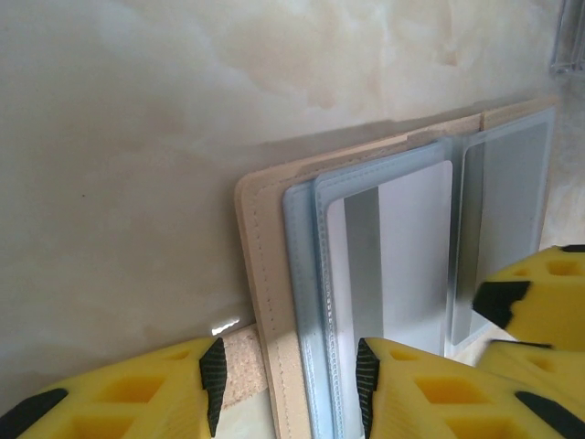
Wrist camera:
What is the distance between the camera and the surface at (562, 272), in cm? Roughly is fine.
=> Approximately 13 centimetres.
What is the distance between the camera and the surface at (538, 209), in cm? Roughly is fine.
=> Approximately 18 centimetres.
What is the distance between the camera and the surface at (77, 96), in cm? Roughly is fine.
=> Approximately 6 centimetres.
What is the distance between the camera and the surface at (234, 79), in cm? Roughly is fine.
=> Approximately 8 centimetres.
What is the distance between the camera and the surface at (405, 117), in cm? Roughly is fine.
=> Approximately 11 centimetres.
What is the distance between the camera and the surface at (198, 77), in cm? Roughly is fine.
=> Approximately 8 centimetres.
